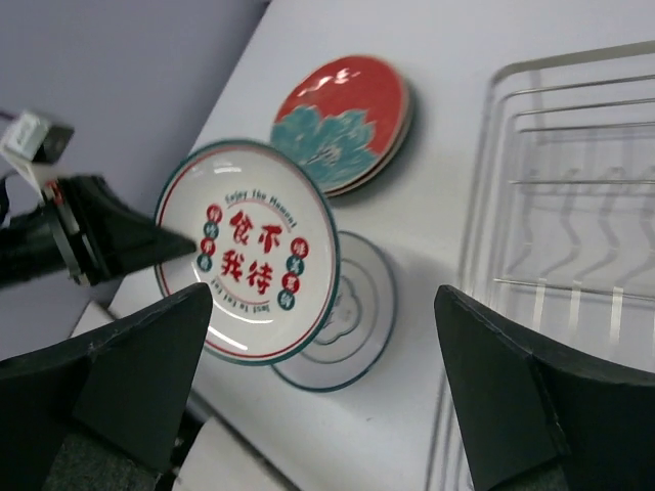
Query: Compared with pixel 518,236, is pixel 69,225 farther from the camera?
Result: No.
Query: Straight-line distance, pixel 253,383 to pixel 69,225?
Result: That's roughly 11.9 inches.
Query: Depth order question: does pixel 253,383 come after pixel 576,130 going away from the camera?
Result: Yes.
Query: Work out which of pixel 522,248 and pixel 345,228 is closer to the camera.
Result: That's pixel 522,248.
